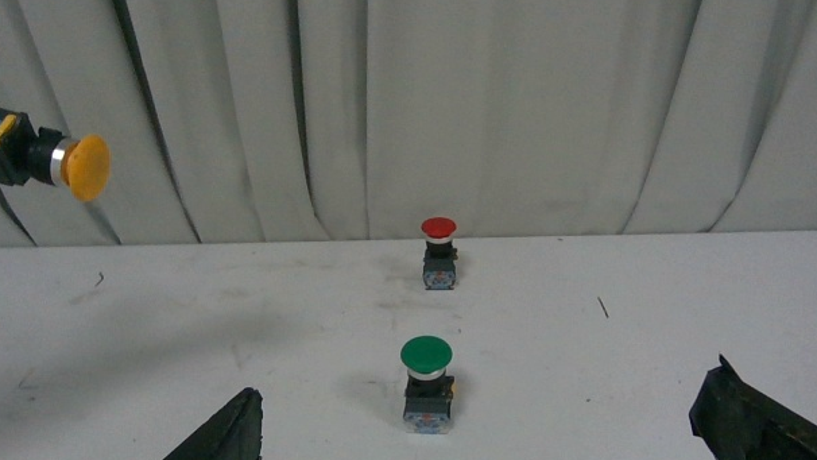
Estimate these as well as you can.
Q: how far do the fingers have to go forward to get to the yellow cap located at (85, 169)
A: 221 mm
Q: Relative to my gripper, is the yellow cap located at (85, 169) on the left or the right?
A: left
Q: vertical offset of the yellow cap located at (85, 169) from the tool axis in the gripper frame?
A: 35 mm down
